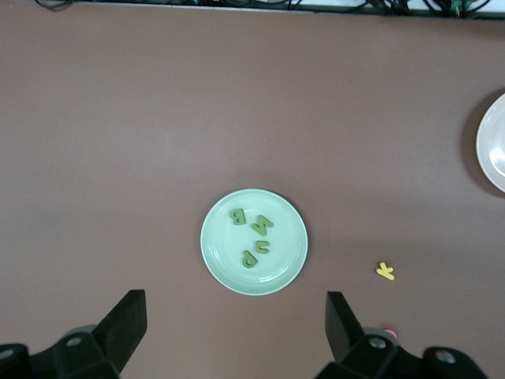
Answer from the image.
| the plate at pixel (253, 238)_width | 20 centimeters |
| range to the plate at pixel (253, 238) | 59 centimeters |
| the green letter at pixel (263, 221) camera distance | 58 centimeters |
